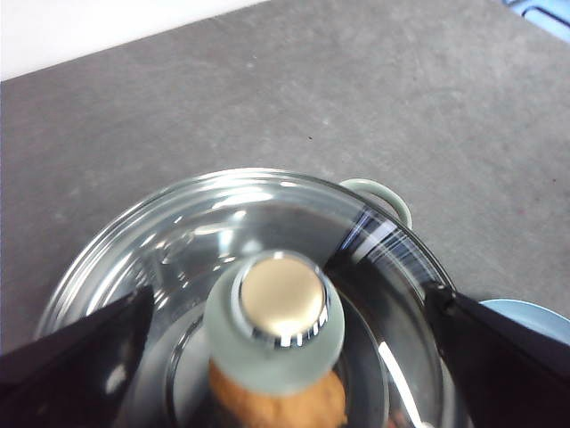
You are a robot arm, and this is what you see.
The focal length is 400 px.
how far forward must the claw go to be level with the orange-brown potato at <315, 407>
around 7.4 centimetres
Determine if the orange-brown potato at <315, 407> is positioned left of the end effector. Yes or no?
no
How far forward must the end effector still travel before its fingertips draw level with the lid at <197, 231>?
around 14.1 centimetres
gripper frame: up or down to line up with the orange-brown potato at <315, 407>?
down
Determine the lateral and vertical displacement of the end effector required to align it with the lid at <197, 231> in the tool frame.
left by 6.5 centimetres, then down by 3.6 centimetres
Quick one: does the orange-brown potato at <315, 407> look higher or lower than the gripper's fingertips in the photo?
lower
